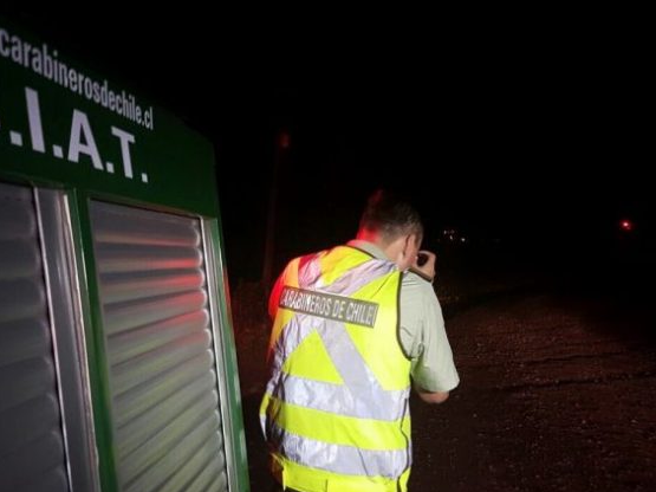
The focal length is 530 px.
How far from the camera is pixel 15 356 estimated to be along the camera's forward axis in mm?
1257

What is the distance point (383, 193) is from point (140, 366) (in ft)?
4.10

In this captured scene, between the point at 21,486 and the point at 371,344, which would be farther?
the point at 371,344

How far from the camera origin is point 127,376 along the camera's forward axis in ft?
5.52

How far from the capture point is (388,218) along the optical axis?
2285 mm

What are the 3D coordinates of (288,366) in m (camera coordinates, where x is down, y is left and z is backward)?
(0.47, 0.15, -2.08)

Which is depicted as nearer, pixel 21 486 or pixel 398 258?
pixel 21 486

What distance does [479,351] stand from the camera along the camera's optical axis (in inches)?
355

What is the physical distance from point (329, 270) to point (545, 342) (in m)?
8.61

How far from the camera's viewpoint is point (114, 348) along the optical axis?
163 cm

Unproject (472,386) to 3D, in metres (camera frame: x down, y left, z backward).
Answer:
(1.83, -1.87, -7.03)

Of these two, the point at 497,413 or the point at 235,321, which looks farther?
the point at 235,321

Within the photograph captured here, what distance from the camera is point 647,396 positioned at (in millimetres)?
6588

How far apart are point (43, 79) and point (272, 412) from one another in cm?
145

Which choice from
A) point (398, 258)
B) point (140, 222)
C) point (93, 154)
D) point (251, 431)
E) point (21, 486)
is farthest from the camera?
point (251, 431)

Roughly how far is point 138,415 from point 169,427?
8.7 inches

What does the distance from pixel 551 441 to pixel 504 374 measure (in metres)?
2.36

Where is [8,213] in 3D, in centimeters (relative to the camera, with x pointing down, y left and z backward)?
(-8, 80, -129)

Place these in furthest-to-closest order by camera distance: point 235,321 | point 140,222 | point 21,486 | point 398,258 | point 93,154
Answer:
point 235,321 > point 398,258 > point 140,222 > point 93,154 > point 21,486

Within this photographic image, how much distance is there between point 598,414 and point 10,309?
625 centimetres

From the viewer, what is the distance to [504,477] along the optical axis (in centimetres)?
456

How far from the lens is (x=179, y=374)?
205cm

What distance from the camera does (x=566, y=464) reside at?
4.79m
